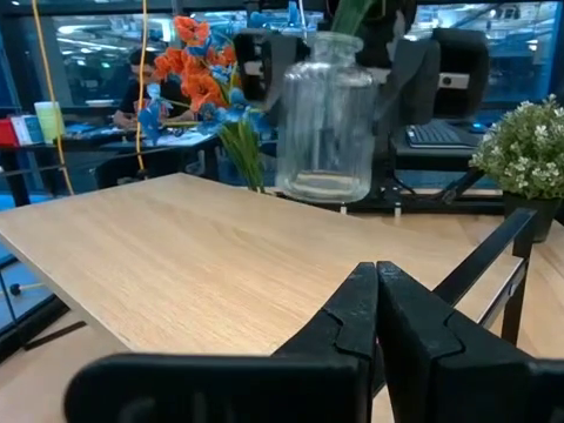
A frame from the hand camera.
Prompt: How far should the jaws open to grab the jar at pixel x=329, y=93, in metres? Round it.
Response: 0.06 metres wide.

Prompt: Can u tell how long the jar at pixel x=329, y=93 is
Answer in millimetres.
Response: That's around 104 millimetres.

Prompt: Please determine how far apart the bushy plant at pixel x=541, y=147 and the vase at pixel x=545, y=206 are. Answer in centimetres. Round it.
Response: approx 10 centimetres

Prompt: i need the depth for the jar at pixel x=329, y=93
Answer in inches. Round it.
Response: Looks like 9 inches.

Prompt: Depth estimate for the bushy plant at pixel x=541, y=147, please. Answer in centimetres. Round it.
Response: 54 centimetres.

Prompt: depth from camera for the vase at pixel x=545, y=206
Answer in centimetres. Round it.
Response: 58 centimetres from the camera.

